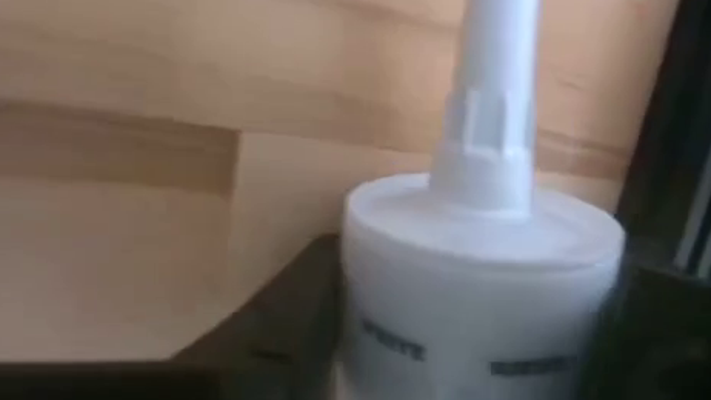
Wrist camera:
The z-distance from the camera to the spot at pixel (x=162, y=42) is 8.3cm.
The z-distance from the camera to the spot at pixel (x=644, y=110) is 14.6cm.
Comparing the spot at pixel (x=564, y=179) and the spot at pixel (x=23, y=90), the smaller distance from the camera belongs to the spot at pixel (x=23, y=90).
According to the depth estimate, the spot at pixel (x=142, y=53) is 8.2cm from the camera.
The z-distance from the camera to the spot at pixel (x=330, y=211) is 10.9cm.
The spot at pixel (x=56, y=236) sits 8.5cm from the camera.
